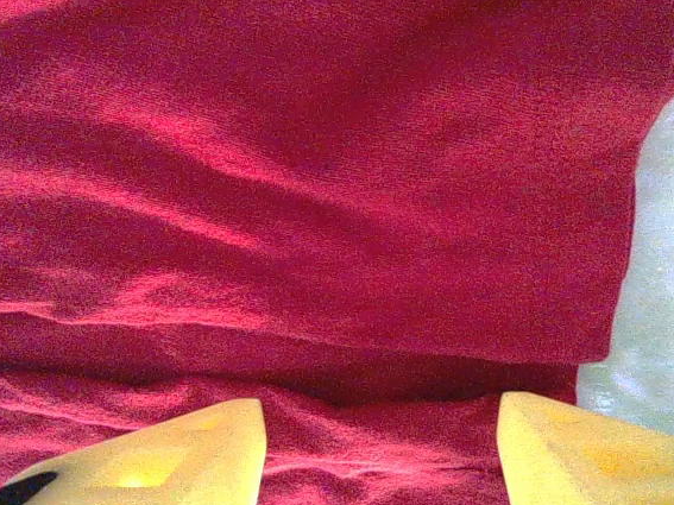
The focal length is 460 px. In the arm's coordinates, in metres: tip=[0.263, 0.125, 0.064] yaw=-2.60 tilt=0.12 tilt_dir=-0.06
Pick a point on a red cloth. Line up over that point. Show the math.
Red cloth: at (323, 184)
Spot straight below the gripper: (395, 298)
Error right in the image ≈ -0.019 m
Error up in the image ≈ 0.036 m
Image right, in the arm's axes = (cos(yaw), sin(yaw)) = (cos(-2.60), sin(-2.60)) = (-0.857, -0.516)
Image up, in the arm's axes = (-sin(yaw), cos(yaw)) = (0.516, -0.857)
Move = error right × image right + error up × image up = -0.019 × (-0.857, -0.516) + 0.036 × (0.516, -0.857) = (0.035, -0.021) m
New position = tip + move = (0.263, 0.125) + (0.035, -0.021) = (0.298, 0.104) m
Distance to move = √(0.035² + (-0.021)²) = 0.041 m
Lined up to begin with (within 0.02 m)? 0.041 ≥ 0.02, so no
